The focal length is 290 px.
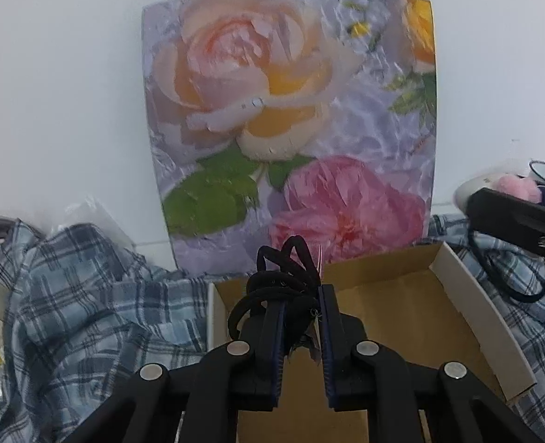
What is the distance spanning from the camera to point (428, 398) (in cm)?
5.7

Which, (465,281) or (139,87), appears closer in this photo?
(465,281)

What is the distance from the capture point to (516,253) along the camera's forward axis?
0.769ft

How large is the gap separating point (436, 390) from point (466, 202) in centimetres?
7.8

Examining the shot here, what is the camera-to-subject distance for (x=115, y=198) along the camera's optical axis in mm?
328

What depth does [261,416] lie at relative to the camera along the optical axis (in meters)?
0.18

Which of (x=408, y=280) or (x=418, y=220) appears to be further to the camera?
(x=418, y=220)

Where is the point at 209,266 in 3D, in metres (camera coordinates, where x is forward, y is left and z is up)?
(0.308, 0.070, -0.049)

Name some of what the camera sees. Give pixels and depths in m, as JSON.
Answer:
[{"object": "plush", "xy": [512, 186], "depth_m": 0.084}, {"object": "blue plaid shirt", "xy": [77, 304], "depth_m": 0.233}, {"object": "open cardboard box", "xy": [395, 301], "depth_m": 0.257}]

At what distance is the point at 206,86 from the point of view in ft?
0.78

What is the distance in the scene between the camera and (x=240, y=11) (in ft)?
0.69

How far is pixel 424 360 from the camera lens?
0.666 ft

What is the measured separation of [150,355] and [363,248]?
9.80 inches

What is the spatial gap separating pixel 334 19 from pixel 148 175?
0.26 metres

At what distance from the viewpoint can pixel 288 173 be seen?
0.27 metres

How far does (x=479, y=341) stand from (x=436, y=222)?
167 mm

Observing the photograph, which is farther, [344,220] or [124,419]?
[344,220]

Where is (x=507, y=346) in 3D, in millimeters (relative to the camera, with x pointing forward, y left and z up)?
(165, -196, -109)
